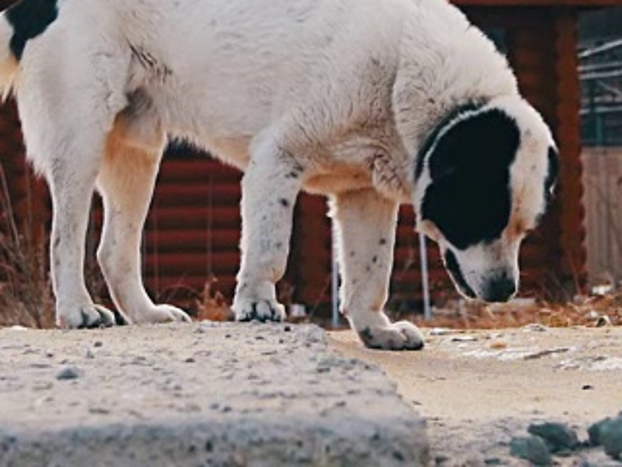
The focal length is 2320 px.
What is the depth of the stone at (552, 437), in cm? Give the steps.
Opposite edges: (537, 421), (574, 450)
True span ≈ 13.3 cm
Span in pixels = √((574 − 537)² + (450 − 421)²) = 47 px
Distance = focal length × true span / span in pixels = 2320 × 13.3 / 47 = 656.5 cm
